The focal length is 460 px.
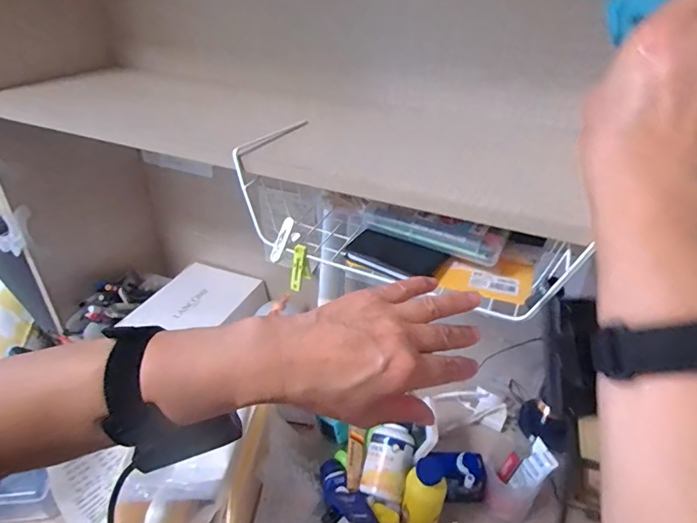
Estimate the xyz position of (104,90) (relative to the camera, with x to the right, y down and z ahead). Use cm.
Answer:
(-40.2, -28.1, 75.4)

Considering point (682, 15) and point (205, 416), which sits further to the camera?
point (205, 416)

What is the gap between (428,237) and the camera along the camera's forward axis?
497 millimetres

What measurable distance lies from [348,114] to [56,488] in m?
0.70

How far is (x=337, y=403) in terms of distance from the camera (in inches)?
11.09

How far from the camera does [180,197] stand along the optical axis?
0.93m

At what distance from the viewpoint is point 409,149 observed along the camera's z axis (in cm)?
68.5

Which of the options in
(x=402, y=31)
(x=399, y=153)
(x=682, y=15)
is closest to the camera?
(x=682, y=15)

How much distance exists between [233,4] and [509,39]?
0.40m

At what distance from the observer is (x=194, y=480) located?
526mm

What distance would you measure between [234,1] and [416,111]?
0.31 meters

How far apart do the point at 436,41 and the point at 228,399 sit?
0.55 metres

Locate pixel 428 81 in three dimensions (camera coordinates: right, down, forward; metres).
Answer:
(0.112, -0.254, 0.644)

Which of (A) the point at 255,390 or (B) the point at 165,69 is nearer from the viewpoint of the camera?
(A) the point at 255,390

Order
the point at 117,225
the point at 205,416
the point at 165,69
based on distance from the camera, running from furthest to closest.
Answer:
the point at 117,225, the point at 165,69, the point at 205,416

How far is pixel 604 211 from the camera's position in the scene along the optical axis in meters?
0.23

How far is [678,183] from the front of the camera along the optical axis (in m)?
0.22

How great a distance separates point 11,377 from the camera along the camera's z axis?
0.27 meters

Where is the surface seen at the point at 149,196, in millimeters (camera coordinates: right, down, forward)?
(-397, -130, 914)

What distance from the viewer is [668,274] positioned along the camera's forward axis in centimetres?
21.3

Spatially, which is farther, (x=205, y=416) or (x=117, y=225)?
(x=117, y=225)

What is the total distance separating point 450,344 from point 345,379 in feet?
0.28

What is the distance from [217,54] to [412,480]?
27.69 inches
